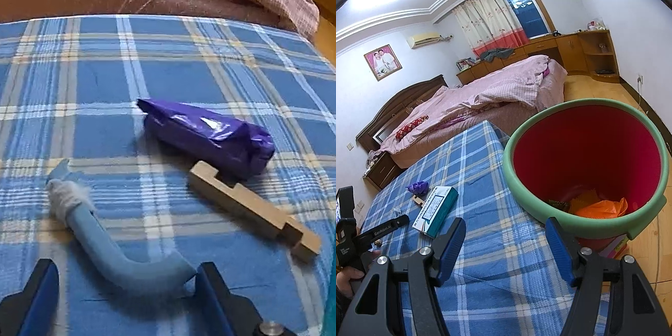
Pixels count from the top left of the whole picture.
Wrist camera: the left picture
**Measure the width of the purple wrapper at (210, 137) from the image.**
approx. 2.6 cm

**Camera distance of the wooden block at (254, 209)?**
approx. 14.1 cm

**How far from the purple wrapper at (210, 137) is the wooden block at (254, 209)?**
approx. 4.2 cm

